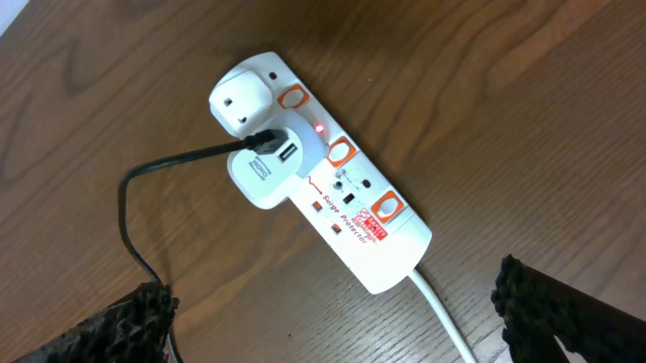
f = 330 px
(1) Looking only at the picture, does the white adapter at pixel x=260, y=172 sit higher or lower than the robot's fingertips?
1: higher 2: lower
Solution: 1
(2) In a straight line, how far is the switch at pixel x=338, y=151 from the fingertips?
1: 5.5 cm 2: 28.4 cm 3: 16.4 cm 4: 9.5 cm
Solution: 3
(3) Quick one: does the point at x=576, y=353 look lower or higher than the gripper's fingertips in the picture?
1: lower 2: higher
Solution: 1
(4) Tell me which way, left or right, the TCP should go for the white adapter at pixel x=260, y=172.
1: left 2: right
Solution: 1
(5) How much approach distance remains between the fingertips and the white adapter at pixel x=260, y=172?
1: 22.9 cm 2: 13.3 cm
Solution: 2
